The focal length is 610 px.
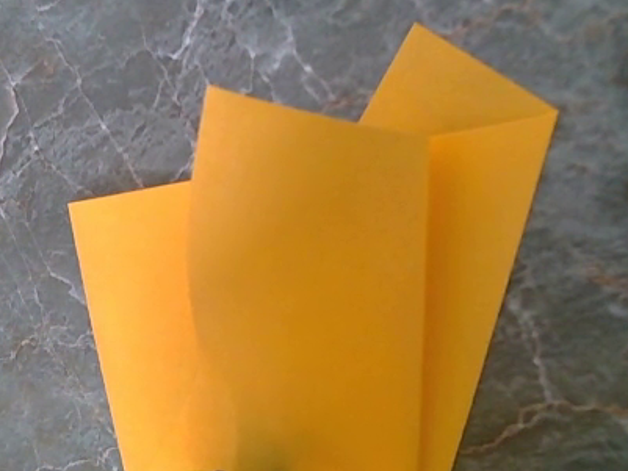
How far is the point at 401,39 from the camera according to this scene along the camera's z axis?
68mm

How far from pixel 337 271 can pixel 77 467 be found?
8.0 centimetres

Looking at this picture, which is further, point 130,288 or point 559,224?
point 130,288

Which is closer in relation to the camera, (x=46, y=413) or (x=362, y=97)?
(x=362, y=97)

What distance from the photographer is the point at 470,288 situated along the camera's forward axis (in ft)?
0.224

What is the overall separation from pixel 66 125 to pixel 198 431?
54 mm

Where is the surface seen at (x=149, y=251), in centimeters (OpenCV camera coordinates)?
(-2.5, 0.2, 9.2)

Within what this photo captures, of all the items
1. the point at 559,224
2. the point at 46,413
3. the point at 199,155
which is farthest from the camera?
the point at 46,413

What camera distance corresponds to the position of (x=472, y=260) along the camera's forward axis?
6.8cm

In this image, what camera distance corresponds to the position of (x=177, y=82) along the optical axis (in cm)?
8.5

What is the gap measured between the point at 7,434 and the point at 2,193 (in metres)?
0.058

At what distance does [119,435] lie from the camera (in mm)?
105

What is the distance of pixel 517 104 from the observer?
2.49 inches

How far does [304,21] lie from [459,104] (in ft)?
0.070

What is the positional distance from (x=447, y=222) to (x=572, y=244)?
1.2cm

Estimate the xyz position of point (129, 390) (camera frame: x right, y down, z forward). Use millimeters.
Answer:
(-32, 27, 101)

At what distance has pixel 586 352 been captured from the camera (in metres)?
0.065

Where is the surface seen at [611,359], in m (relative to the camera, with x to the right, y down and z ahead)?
(0.030, 0.012, 0.064)

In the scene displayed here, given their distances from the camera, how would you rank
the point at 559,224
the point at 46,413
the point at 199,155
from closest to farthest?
the point at 559,224 → the point at 199,155 → the point at 46,413

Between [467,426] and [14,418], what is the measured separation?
0.102 metres

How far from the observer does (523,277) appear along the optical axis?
6.6 cm

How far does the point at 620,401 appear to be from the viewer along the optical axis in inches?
2.52
